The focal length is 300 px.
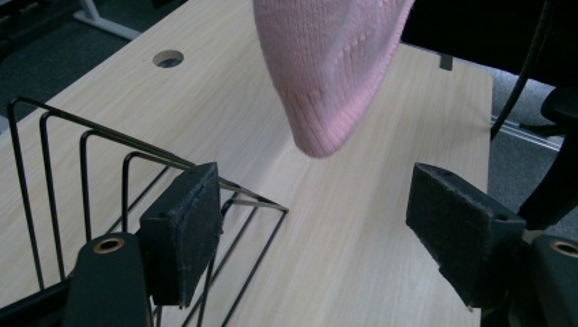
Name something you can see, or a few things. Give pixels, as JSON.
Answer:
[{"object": "wire rack", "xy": [102, 169]}]

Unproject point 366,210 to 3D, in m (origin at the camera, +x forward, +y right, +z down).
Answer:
(0.354, 0.092, 0.056)

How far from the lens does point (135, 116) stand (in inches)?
16.36

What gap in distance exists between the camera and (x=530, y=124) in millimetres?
1348

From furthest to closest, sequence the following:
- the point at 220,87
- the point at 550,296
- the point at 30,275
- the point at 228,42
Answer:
the point at 228,42
the point at 220,87
the point at 30,275
the point at 550,296

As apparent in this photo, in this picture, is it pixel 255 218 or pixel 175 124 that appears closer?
pixel 255 218

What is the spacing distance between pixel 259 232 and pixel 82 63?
1.665 m

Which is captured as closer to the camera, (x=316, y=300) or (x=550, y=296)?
(x=550, y=296)

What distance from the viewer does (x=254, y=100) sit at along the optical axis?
44.8cm

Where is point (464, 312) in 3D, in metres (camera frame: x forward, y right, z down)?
(0.296, 0.176, 0.150)

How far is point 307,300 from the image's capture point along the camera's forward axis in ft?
0.963

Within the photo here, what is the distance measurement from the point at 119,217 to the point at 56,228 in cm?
11.3

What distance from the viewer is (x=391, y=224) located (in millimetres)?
347

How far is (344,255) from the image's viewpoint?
0.322 metres

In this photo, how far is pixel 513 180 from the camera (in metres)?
1.189

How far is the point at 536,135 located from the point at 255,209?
1.522m

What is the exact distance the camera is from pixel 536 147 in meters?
1.295

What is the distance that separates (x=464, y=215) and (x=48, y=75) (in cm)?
188.5
